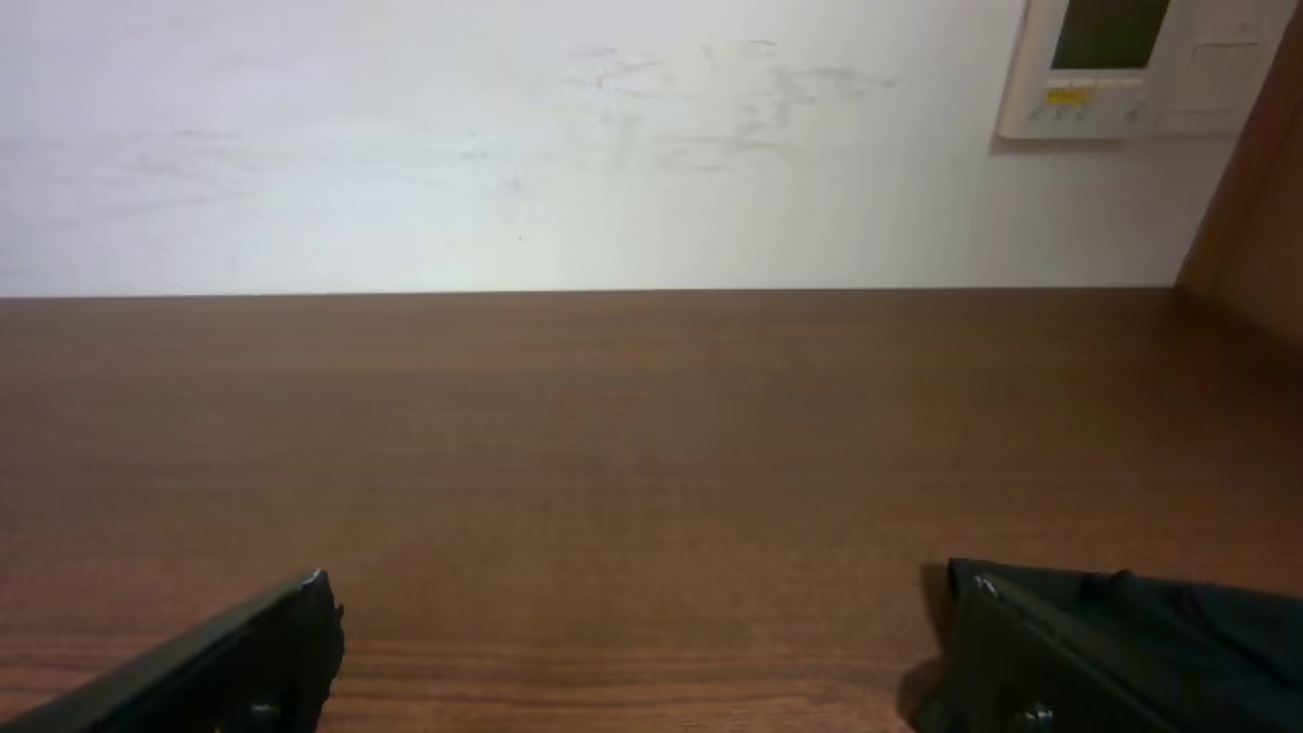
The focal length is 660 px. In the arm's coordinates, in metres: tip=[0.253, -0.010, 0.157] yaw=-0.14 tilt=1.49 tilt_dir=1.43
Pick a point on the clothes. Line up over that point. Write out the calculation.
Clothes: pixel (1242, 615)
Going straight down, the gripper lands: below the picture
Offset right in the picture ≈ 0.256 m
Offset up in the picture ≈ 0.131 m
Picture right, in the arm's axes = (cos(yaw), sin(yaw)) = (cos(-0.14), sin(-0.14)) = (0.990, -0.140)
Picture up, in the arm's axes = (-sin(yaw), cos(yaw)) = (0.140, 0.990)
Move = offset right × picture right + offset up × picture up = 0.256 × (0.990, -0.140) + 0.131 × (0.140, 0.990) = (0.272, 0.094) m
New position = tip + move = (0.253, -0.010) + (0.272, 0.094) = (0.525, 0.084) m
Distance to move = √(0.272² + 0.094²) = 0.288 m
Lined up to begin with (within 0.02 m)? 0.288 ≥ 0.02, so no
